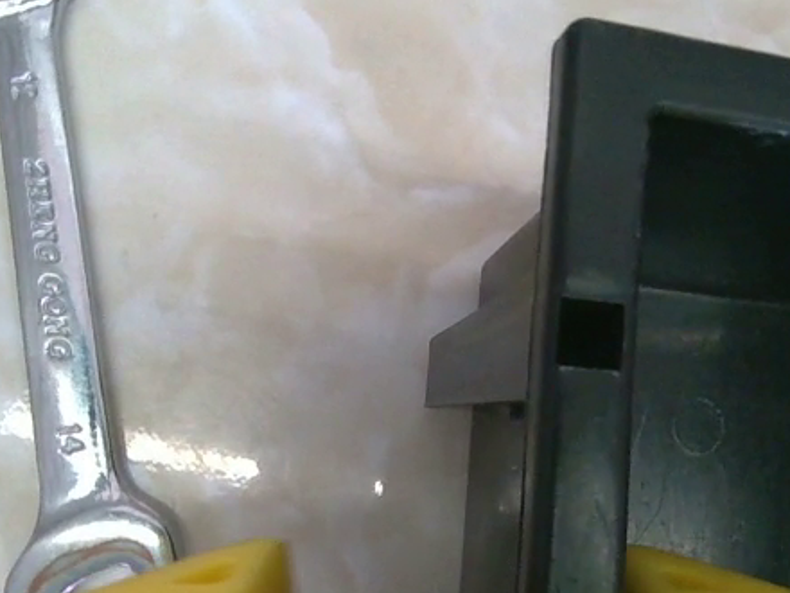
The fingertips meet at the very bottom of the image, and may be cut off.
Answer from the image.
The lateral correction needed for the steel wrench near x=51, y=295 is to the left.
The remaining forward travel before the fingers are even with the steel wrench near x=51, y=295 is 52 millimeters.
